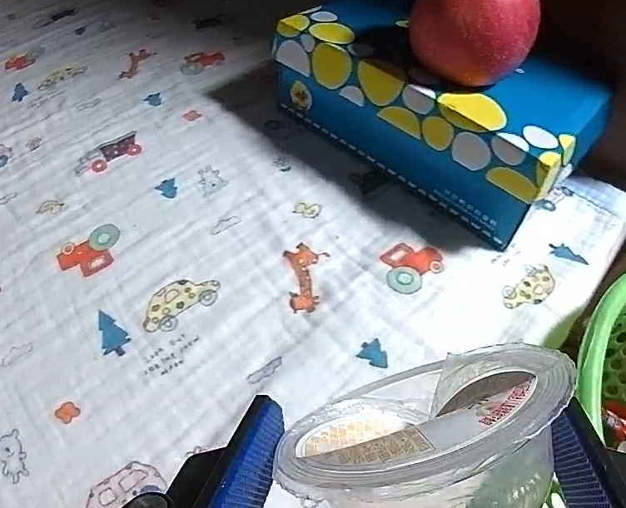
Input: Which object, the red apple near (474, 21) or the white cloth near (22, 237), has more distance to the camera?
Output: The white cloth.
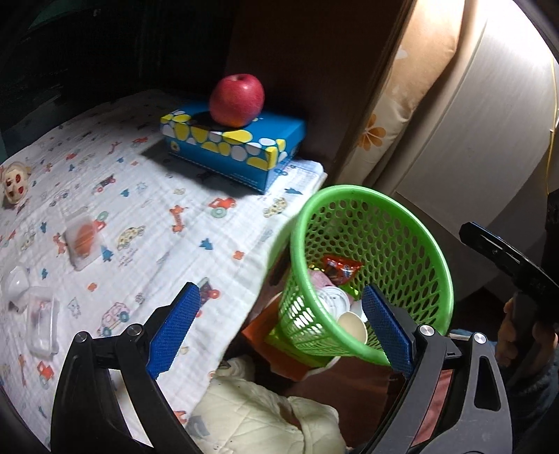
Input: Which object, the spot at pixel (286, 330) or the spot at pixel (305, 345), has more distance to the camera?
Output: The spot at pixel (286, 330).
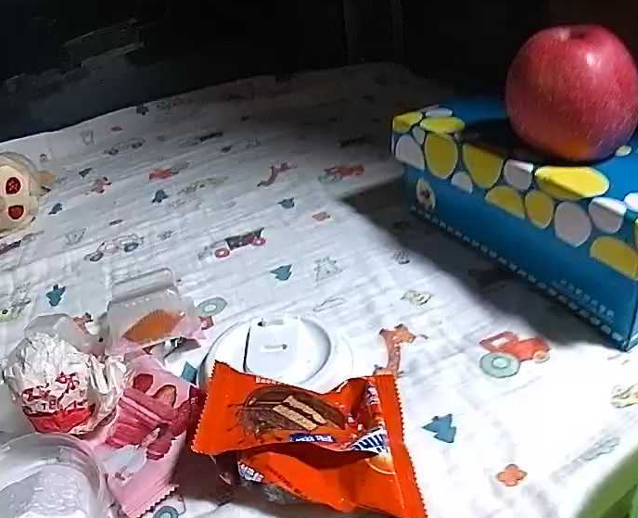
Input: Which object, the spot at pixel (513, 65) or the crinkled orange snack wrapper near (312, 442), has more distance to the camera?
Output: The spot at pixel (513, 65).
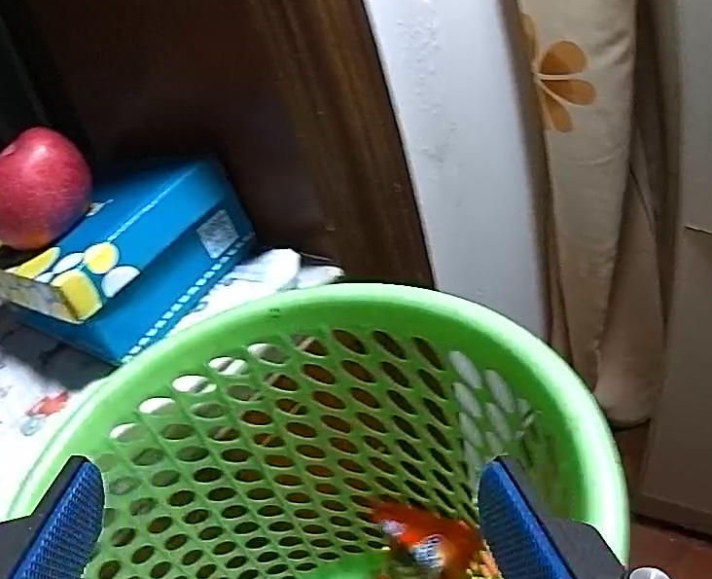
Input: Which object, the spot at pixel (125, 321) or the spot at pixel (348, 341), has more distance to the camera?
Output: The spot at pixel (125, 321).
